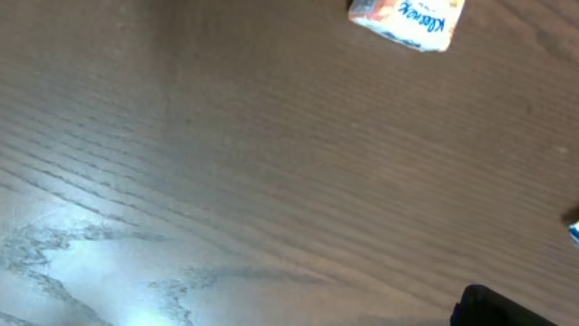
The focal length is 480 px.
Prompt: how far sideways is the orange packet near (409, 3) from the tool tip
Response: Estimate: 3.9 inches to the right.

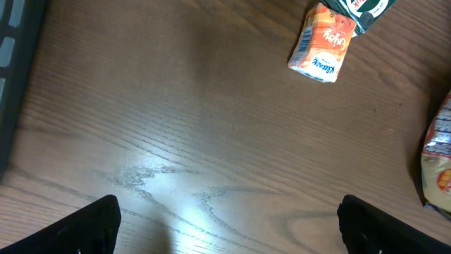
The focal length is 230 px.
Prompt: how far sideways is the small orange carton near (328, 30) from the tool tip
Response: Estimate: 4.4 inches to the right.

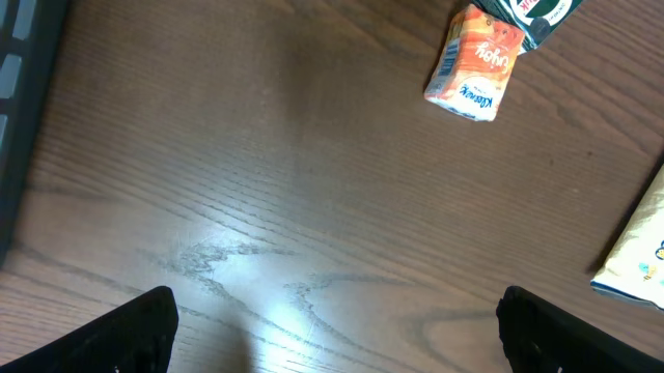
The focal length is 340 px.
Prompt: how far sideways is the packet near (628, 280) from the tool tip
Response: Estimate: 11.4 inches to the right.

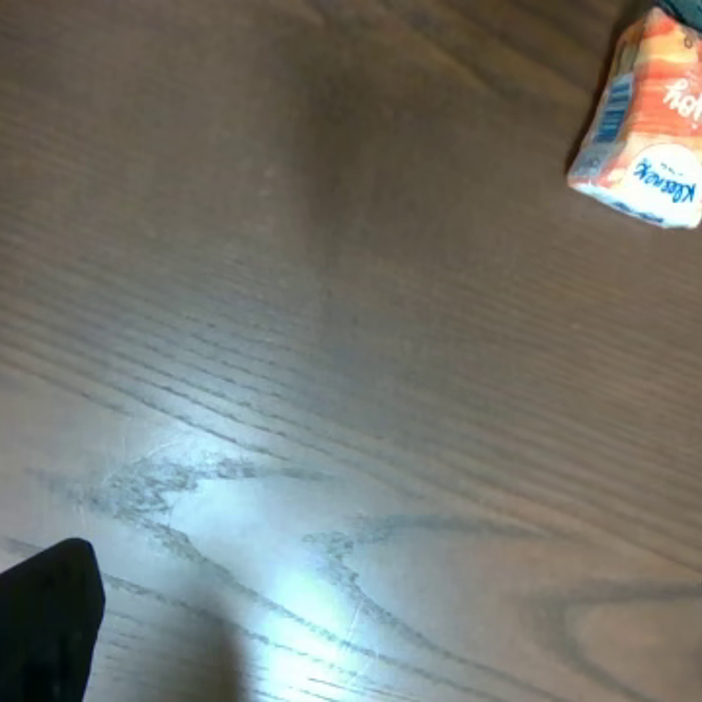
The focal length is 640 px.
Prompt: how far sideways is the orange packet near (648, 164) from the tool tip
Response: Estimate: 3.9 inches to the right.

